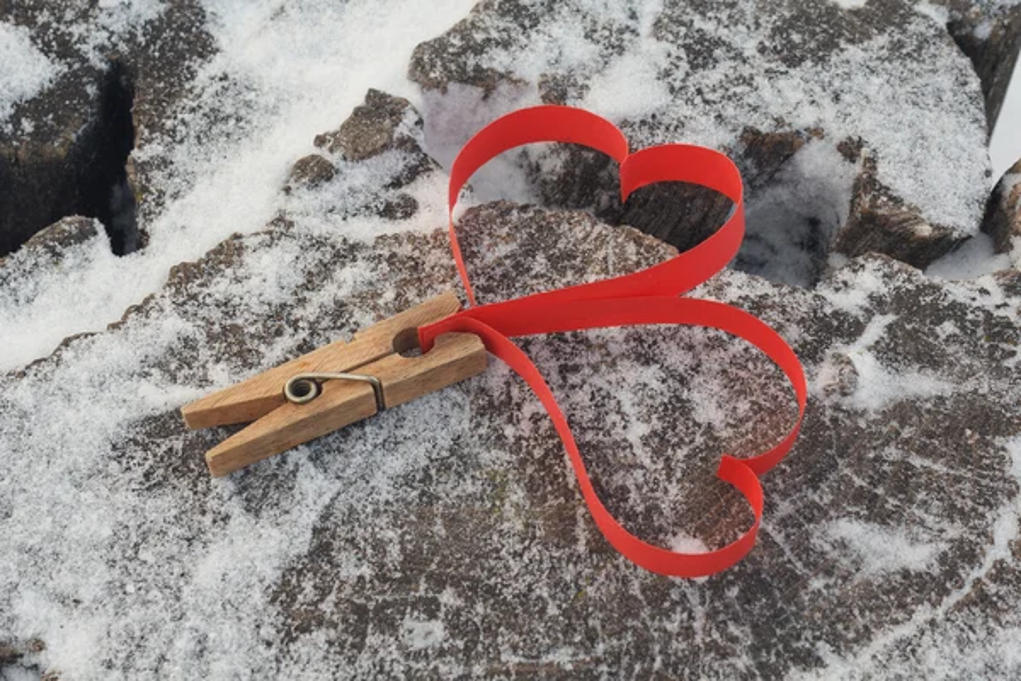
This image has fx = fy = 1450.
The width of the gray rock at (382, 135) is 3.1 centimetres.
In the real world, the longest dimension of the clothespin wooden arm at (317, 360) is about 6.8 centimetres.
